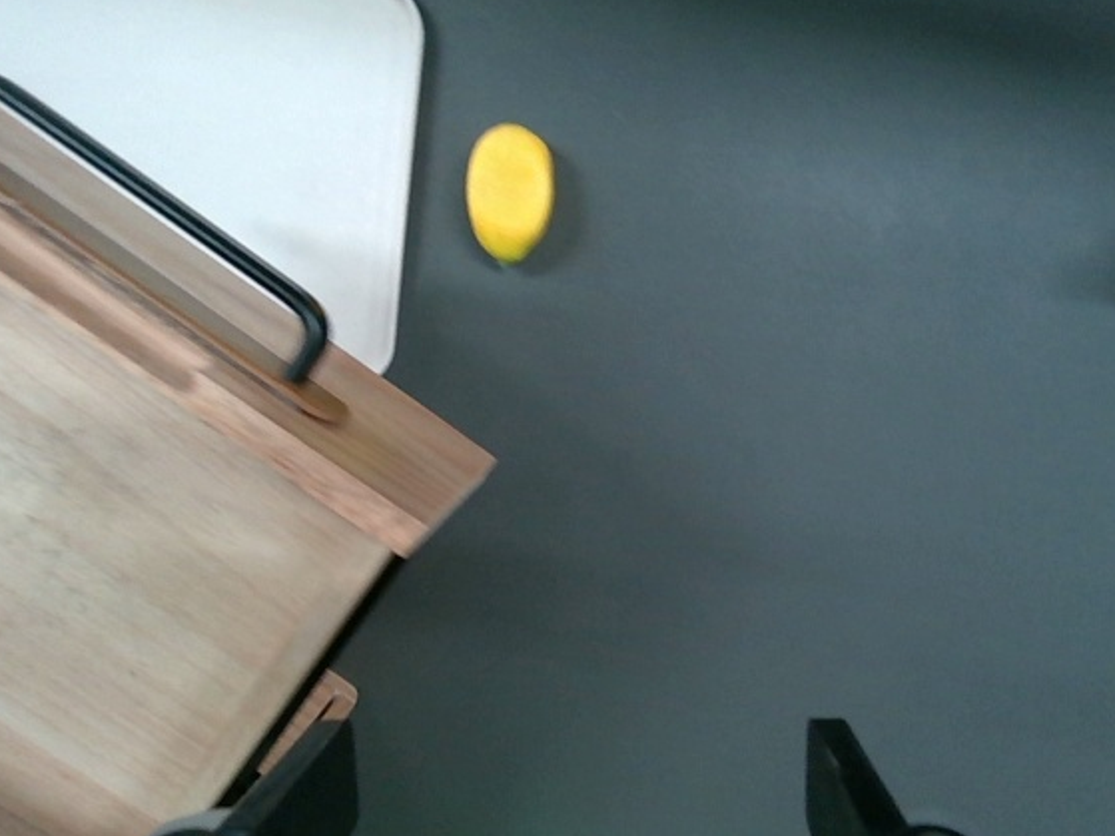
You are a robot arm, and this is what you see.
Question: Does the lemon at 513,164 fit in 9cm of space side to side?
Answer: Yes.

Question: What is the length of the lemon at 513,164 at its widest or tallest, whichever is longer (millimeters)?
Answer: I make the lemon at 513,164 about 84mm.

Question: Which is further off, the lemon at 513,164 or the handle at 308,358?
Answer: The lemon.

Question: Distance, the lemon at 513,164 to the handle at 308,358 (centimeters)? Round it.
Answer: Best guess: 25cm.

